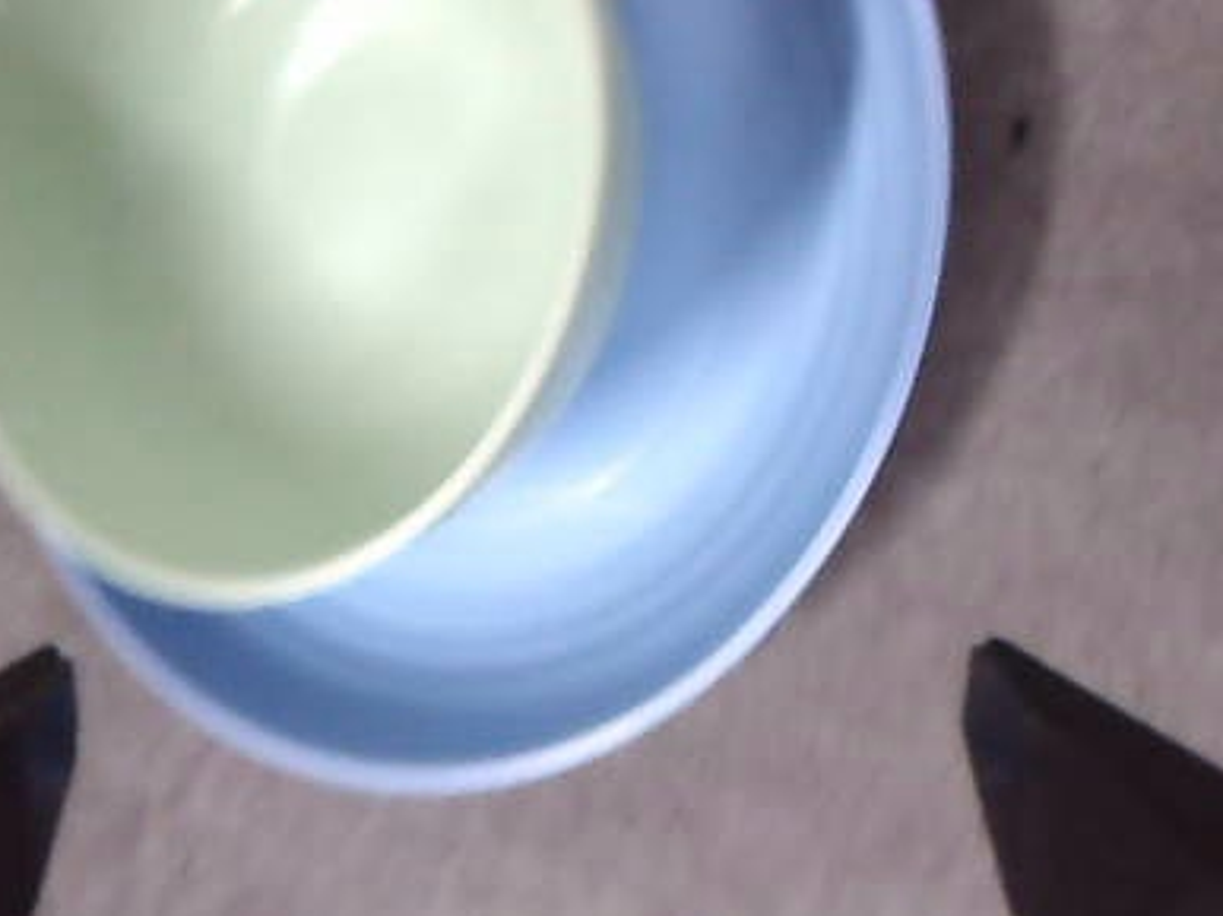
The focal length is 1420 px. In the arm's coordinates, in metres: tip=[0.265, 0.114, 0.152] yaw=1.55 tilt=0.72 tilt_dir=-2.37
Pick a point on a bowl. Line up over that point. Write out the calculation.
Bowl: at (274, 163)
Going straight down, the gripper lands at: (938, 610)
Offset right in the picture ≈ -0.126 m
Offset up in the picture ≈ 0.084 m
Picture right, in the arm's axes = (cos(yaw), sin(yaw)) = (cos(1.55), sin(1.55)) = (0.021, 1.000)
Picture up, in the arm's axes = (-sin(yaw), cos(yaw)) = (-1.000, 0.021)
Move = offset right · picture right + offset up · picture up = -0.126 · (0.021, 1.000) + 0.084 · (-1.000, 0.021) = (-0.087, -0.124) m
Goal = tip + move = (0.265, 0.114) + (-0.087, -0.124) = (0.178, -0.010) m
Length of the move = √((-0.087)² + (-0.124)²) = 0.151 m
Lined up already (within 0.02 m)? 0.151 ≥ 0.02, so no
